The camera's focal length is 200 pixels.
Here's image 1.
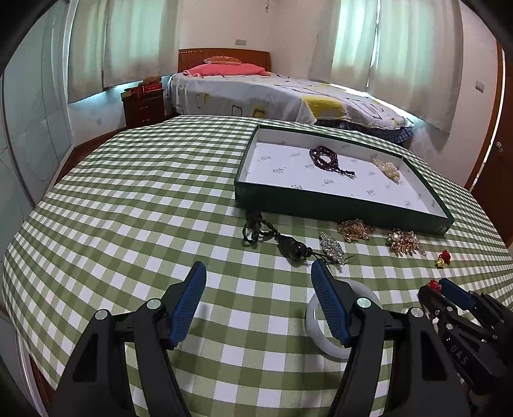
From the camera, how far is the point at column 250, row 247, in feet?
I'd estimate 0.6 feet.

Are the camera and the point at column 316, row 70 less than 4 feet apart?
Nope.

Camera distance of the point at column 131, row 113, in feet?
Close to 5.0 feet.

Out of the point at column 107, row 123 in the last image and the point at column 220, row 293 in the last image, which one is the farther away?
The point at column 107, row 123 in the last image is more distant.

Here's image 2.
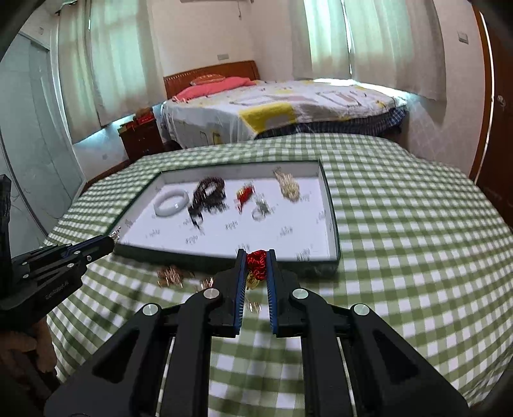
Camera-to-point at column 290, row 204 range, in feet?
It's roughly 1.0 feet from the lens.

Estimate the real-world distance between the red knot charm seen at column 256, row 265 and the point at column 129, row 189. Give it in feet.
They're about 1.5 feet apart.

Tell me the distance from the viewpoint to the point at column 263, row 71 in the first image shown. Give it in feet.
6.2 feet, roughly.

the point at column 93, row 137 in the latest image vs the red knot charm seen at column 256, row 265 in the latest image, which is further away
The farther one is the point at column 93, row 137 in the latest image.

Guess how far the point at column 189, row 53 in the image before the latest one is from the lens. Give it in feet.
Close to 5.5 feet.

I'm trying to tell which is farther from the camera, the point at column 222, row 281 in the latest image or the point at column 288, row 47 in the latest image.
Farther: the point at column 288, row 47 in the latest image

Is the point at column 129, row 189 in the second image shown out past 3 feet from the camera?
Nope.

